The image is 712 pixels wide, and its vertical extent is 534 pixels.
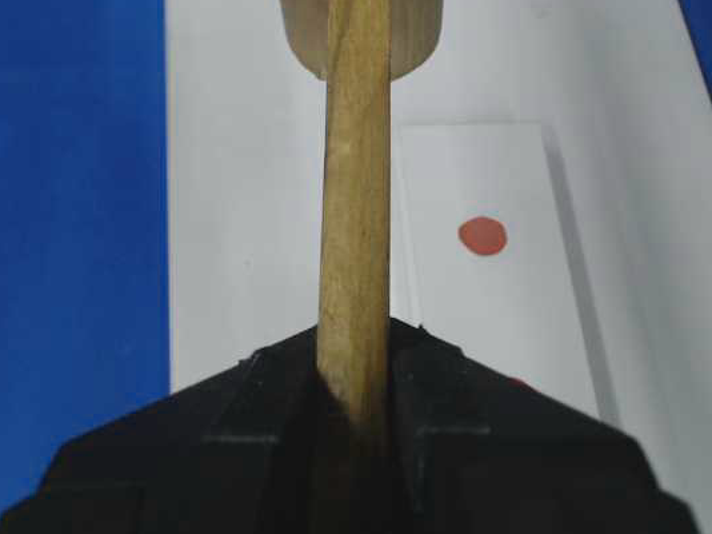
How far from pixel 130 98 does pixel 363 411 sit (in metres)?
0.268

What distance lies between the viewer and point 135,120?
13.76 inches

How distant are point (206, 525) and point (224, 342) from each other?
238 millimetres

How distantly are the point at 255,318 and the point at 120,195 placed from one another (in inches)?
2.92

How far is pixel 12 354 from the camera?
30.2cm

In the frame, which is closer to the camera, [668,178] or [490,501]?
[490,501]

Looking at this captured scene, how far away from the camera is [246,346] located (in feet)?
1.003

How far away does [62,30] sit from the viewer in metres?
0.368

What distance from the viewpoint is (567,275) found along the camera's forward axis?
30.9 cm

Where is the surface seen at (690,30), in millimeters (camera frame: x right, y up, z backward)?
(151, 107, -393)

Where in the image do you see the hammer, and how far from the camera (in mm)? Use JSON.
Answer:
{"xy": [355, 218], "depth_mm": 125}

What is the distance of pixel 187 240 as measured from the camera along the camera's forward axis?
324mm

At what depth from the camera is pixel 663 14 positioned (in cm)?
39.1

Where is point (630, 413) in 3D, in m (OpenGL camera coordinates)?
(0.097, -0.052, -0.303)

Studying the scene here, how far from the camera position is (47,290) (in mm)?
313

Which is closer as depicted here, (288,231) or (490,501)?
(490,501)

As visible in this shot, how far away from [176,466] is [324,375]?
0.043 meters

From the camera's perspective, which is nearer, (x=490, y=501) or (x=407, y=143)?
(x=490, y=501)
